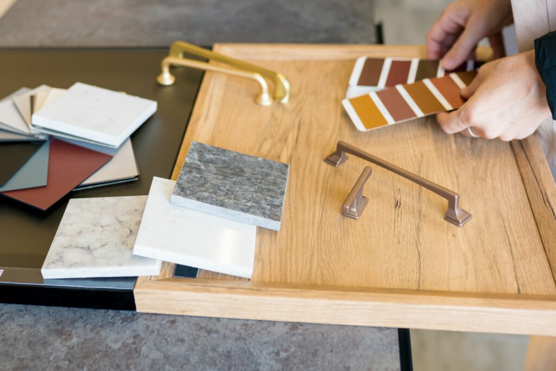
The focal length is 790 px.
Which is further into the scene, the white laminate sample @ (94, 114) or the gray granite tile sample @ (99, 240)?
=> The white laminate sample
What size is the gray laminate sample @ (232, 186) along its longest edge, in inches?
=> About 4.1 inches
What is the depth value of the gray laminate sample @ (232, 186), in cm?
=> About 77.7 centimetres
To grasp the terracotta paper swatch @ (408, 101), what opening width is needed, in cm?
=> About 4.1 centimetres
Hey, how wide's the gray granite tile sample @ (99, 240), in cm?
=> About 9.3 centimetres
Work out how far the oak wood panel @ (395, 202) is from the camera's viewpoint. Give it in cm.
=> About 80.8 centimetres
